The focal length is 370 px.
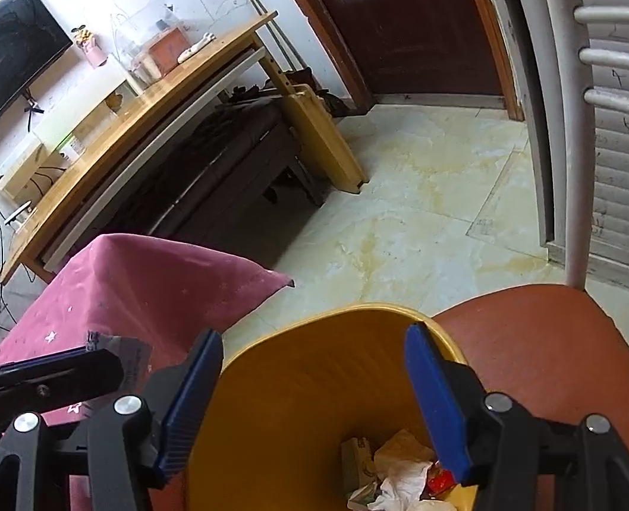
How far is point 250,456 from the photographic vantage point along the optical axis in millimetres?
290

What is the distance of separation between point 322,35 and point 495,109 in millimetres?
877

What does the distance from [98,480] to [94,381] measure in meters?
0.08

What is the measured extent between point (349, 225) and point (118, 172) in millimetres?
810

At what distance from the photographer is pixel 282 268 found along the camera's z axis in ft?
4.36

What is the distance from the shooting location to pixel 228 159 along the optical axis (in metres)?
1.10

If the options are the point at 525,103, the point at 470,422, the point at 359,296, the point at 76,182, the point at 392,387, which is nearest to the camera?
the point at 470,422

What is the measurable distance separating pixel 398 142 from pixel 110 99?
1278 millimetres

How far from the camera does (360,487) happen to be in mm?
348

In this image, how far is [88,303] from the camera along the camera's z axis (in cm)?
24.3

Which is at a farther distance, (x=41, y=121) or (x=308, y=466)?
(x=41, y=121)

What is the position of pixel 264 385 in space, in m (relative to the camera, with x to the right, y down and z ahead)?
(-0.043, 0.113, 0.300)

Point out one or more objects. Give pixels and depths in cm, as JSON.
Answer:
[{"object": "white chair", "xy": [581, 146], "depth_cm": 25.9}, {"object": "wooden desk", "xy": [166, 99], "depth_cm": 86.3}]

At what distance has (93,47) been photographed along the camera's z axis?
1.13 metres

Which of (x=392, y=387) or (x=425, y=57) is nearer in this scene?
(x=392, y=387)

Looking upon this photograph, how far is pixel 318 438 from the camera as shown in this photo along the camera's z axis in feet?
1.17

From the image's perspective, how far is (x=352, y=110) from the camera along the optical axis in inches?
72.32

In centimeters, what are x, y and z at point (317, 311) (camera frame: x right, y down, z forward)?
(1.0, 17.5, 112.5)
